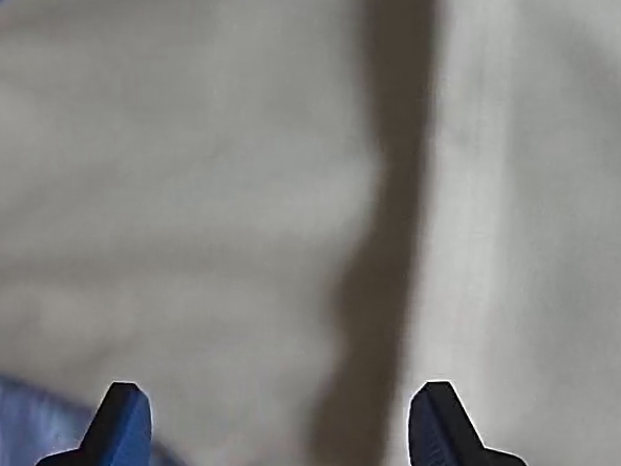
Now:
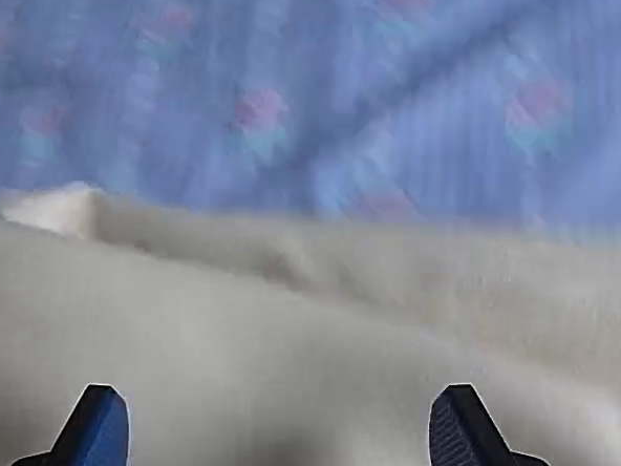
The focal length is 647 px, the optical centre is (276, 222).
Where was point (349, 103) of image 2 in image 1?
out of view
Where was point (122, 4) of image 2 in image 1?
out of view
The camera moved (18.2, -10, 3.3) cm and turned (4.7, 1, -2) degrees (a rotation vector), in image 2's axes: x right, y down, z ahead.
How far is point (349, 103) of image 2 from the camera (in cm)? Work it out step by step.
Same point in image 1: out of view, so can't triangulate
Depth by eye ≈ 23.3 cm
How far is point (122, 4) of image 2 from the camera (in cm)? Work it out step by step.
Same point in image 1: out of view, so can't triangulate
Depth by eye ≈ 28.9 cm
